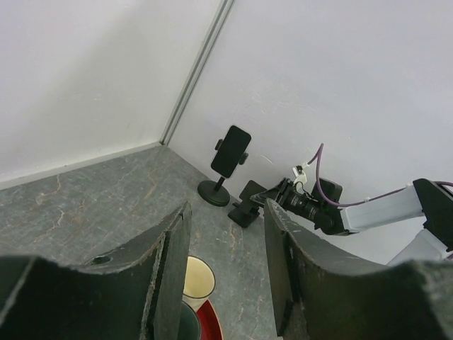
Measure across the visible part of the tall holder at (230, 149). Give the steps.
Actual size ≈ 24.8 cm
Edges: (209, 203), (241, 129)
Size in the image = √((241 - 209)² + (203 - 129)²) = 81 px
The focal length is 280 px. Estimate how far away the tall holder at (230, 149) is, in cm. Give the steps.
Depth = focal length · actual size / size in the image = 280 · 24.8 / 81 = 85.7 cm
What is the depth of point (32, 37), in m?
0.465
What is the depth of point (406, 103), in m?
0.731
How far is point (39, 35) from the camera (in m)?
0.472
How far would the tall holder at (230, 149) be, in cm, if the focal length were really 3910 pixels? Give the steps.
Depth = focal length · actual size / size in the image = 3910 · 24.8 / 81 = 1197.1 cm
